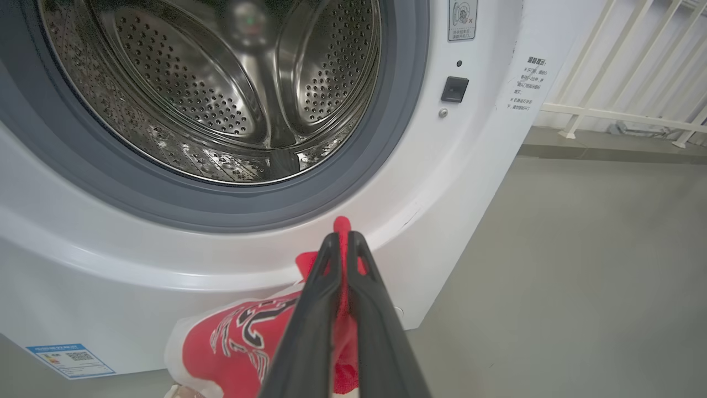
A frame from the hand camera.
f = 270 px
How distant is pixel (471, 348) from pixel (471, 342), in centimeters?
~1.3 cm
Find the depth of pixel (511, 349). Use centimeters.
~58.1 cm
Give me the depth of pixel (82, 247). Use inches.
~9.9 in
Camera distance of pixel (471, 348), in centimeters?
~55.8 cm
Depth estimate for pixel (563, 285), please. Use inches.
~31.7 in
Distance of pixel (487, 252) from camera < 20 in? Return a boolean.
False
